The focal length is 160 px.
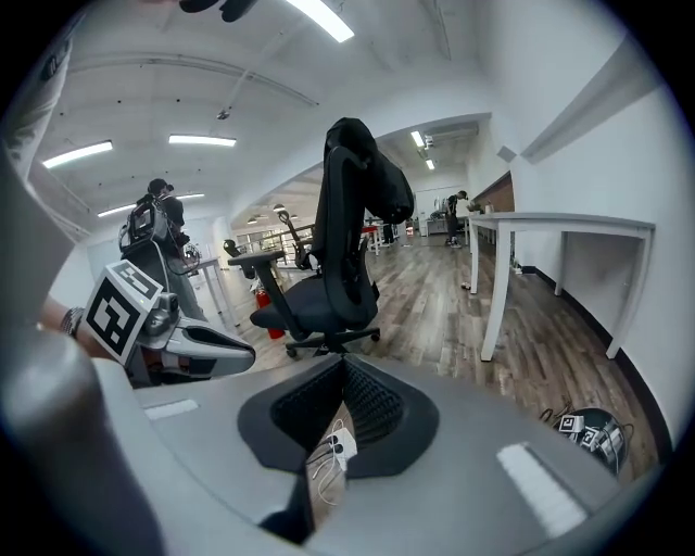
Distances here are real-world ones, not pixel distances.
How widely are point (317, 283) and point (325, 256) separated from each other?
1.577 ft

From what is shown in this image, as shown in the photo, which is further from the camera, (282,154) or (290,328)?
(282,154)

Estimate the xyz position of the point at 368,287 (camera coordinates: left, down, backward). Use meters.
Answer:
(-0.101, 0.054, -0.700)

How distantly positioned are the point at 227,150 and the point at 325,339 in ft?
17.391

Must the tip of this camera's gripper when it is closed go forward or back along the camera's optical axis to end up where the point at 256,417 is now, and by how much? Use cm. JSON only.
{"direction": "back", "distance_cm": 6.4}

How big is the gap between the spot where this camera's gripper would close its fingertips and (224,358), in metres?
0.130

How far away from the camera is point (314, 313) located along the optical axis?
62.9 cm

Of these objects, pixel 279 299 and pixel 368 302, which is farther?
pixel 368 302

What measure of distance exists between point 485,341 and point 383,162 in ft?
3.302

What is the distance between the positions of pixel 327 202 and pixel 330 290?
0.294 metres

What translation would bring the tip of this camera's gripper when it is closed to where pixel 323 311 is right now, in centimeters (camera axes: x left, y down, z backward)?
(8.0, 9.0, -52.2)

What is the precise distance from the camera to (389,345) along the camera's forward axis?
99.7 centimetres

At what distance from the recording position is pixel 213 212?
15.329ft

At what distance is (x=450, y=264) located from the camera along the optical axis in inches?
95.05

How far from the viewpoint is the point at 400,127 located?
1828mm

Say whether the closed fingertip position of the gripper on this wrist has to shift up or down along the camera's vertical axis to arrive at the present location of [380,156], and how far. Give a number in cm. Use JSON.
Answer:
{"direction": "up", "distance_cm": 53.5}

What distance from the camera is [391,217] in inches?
26.42

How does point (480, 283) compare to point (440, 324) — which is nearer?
point (440, 324)

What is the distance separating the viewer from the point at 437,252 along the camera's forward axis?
339.8 cm

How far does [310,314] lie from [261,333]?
107.4cm

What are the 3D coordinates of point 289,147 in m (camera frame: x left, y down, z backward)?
(1.234, -2.828, -2.983)

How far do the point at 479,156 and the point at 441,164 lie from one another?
213.5 cm

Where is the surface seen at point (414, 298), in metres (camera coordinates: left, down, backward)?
(-0.697, 0.236, -1.571)

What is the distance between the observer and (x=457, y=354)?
0.781 metres

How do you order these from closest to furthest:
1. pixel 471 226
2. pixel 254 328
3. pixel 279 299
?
1. pixel 279 299
2. pixel 471 226
3. pixel 254 328

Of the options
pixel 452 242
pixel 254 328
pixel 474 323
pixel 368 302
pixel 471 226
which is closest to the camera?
pixel 368 302

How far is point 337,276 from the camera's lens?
1.900ft
